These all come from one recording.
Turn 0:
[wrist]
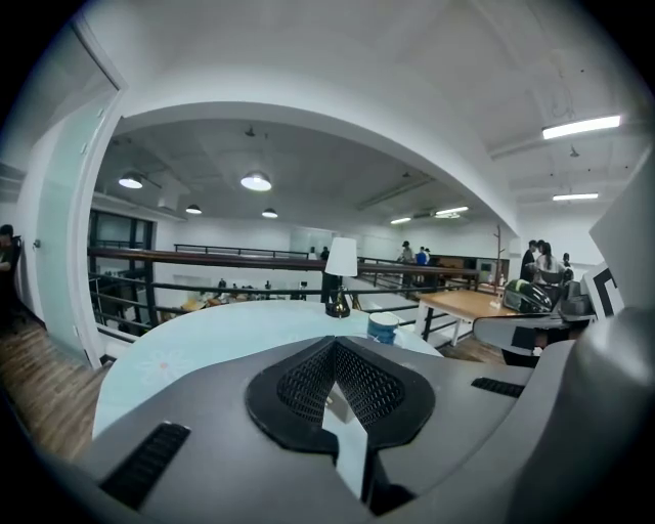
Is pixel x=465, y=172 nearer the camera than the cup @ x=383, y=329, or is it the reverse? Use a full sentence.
Between pixel x=465, y=172 and the cup @ x=383, y=329, the one closer to the camera is the cup @ x=383, y=329.
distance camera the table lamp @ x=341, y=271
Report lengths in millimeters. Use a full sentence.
The table lamp @ x=341, y=271 sits 682 millimeters from the camera.
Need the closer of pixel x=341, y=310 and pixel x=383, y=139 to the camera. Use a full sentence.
Comparing pixel x=341, y=310 and pixel x=383, y=139, the smaller distance from the camera belongs to pixel x=341, y=310.
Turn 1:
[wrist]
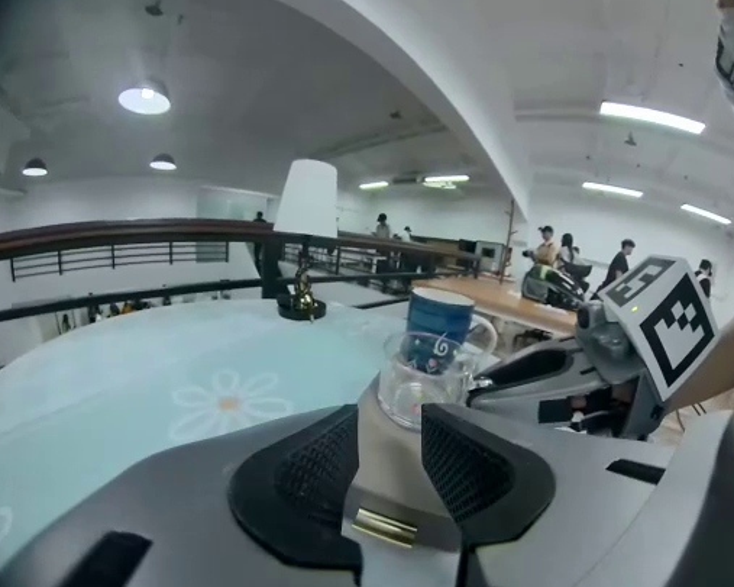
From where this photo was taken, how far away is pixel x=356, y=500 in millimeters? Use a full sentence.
From where the picture was taken, pixel x=356, y=500 is about 104 millimeters away.
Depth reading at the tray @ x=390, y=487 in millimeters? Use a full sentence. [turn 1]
The distance between the camera and the tray @ x=390, y=487 comes out to 104 millimeters.
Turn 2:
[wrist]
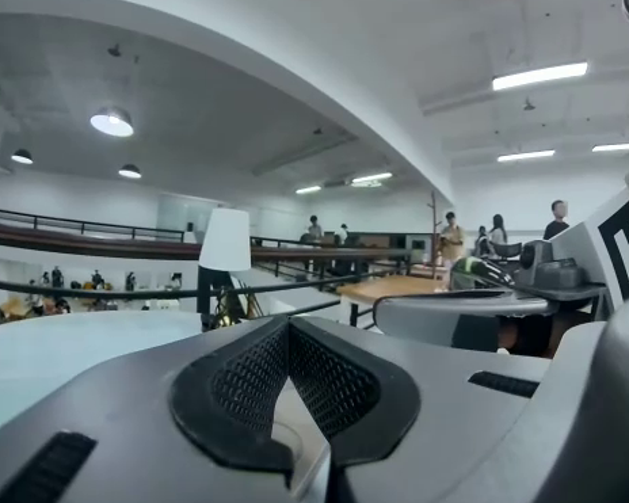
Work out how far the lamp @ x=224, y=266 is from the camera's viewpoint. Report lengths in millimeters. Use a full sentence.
Measured from the camera, the lamp @ x=224, y=266 is 518 millimeters away.
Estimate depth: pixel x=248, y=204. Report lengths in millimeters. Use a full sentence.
Pixel x=248, y=204 sits 5942 millimeters from the camera.
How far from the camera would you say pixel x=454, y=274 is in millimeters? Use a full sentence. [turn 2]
Pixel x=454, y=274 is at a depth of 1284 millimeters.
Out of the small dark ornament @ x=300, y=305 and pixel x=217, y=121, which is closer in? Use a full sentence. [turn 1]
From the camera's viewpoint, the closer of the small dark ornament @ x=300, y=305 and pixel x=217, y=121 is the small dark ornament @ x=300, y=305.
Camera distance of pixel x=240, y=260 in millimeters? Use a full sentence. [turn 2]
The distance between the camera and pixel x=240, y=260 comes out to 550 millimeters.
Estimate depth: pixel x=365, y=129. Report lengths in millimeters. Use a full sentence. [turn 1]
The camera is separated from pixel x=365, y=129 by 3901 millimeters.
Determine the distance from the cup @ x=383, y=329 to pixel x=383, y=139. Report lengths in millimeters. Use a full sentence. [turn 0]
A straight line from the cup @ x=383, y=329 to pixel x=383, y=139 would be 1540 millimeters long.
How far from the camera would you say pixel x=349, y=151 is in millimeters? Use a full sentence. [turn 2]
The distance between the lens and pixel x=349, y=151 is 4586 millimeters.
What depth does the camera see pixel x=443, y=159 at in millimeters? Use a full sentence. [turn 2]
The photo places pixel x=443, y=159 at a depth of 4043 millimeters.
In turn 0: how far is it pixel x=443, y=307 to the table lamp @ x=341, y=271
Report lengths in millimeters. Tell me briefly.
Straight-line distance, pixel x=443, y=307 to the table lamp @ x=341, y=271: 907 millimeters.
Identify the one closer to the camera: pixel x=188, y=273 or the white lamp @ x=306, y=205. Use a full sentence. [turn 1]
Of pixel x=188, y=273 and the white lamp @ x=306, y=205, nearest the camera position is the white lamp @ x=306, y=205.
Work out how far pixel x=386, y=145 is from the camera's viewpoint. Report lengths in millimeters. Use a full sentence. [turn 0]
Along the camera's viewing axis, pixel x=386, y=145 is 1229 millimeters out.
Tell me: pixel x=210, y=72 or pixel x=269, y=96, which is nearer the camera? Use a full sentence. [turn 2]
Of pixel x=210, y=72 and pixel x=269, y=96, the camera is closer to pixel x=210, y=72.
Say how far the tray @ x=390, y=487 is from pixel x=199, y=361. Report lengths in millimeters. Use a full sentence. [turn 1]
The 3D distance between the tray @ x=390, y=487 and pixel x=199, y=361 comes to 345 millimeters.
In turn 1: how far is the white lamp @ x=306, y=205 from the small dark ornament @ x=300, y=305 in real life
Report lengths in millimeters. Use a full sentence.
The distance of the small dark ornament @ x=300, y=305 from the white lamp @ x=306, y=205 is about 236 millimeters.
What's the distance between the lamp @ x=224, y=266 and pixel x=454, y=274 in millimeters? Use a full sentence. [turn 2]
Pixel x=454, y=274 lies at a distance from the lamp @ x=224, y=266 of about 1406 millimeters.
